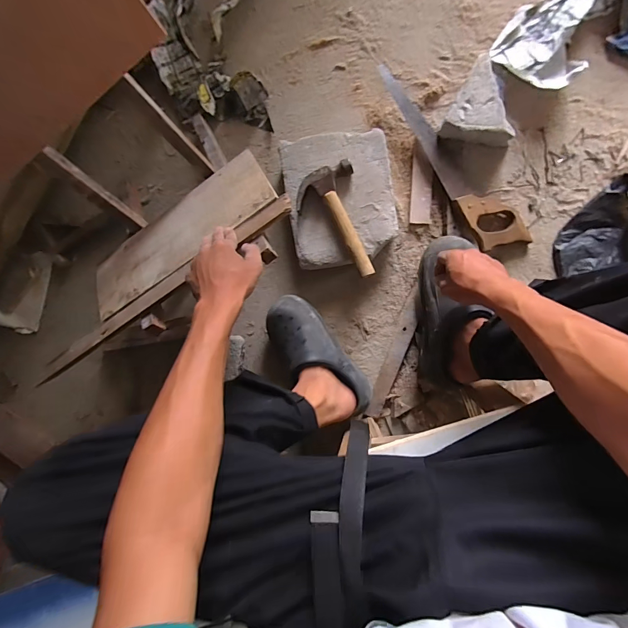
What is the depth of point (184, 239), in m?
0.582
